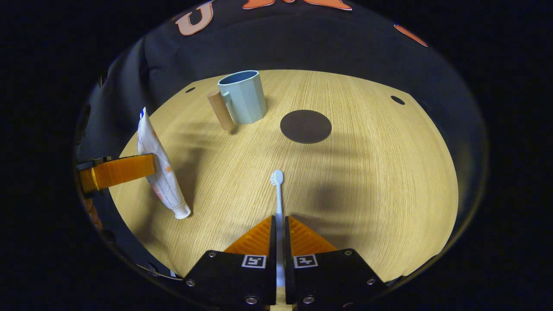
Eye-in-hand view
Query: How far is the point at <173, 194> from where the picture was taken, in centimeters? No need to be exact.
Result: 13
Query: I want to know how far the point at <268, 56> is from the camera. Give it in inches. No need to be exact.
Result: 15
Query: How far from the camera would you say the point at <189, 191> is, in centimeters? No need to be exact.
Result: 18
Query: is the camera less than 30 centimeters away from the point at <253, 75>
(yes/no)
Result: yes
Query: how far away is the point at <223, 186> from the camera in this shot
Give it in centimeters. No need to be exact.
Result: 18
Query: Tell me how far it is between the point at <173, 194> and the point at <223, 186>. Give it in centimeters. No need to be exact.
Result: 7
